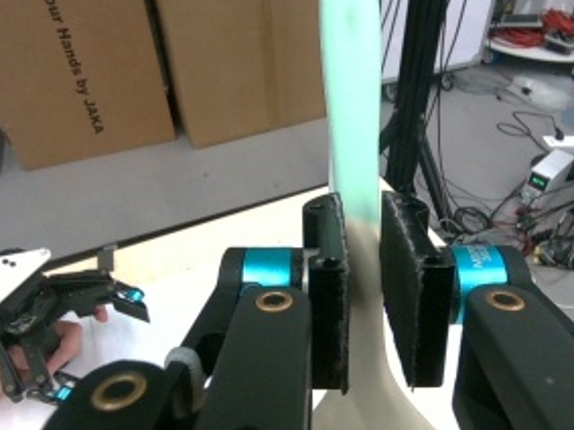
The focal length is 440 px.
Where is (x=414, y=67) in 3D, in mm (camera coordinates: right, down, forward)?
(347, -398, 1169)

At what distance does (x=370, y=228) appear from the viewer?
0.379 feet

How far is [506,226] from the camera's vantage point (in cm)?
149.9

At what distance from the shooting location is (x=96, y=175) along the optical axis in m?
1.816

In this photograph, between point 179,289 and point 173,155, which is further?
point 173,155

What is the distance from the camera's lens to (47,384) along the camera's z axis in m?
0.379

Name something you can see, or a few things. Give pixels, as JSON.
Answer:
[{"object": "handle", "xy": [349, 84]}]

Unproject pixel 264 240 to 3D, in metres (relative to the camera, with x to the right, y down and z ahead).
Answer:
(-0.031, 0.036, 0.640)

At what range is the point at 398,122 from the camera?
4.282ft

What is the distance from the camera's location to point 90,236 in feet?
5.092

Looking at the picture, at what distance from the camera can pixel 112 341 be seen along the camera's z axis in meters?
0.513

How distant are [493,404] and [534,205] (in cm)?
171.1

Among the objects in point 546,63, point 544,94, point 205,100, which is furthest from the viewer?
point 546,63

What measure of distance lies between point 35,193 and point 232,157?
0.760 meters

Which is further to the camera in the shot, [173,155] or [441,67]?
[441,67]

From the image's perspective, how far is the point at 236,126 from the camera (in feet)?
6.273

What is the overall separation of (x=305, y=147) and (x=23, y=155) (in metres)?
1.118

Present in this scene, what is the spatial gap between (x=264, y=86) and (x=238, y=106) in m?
0.138
